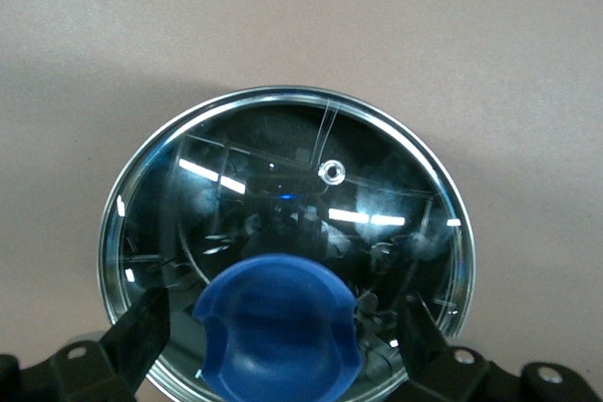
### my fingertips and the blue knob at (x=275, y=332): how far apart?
2.9 centimeters

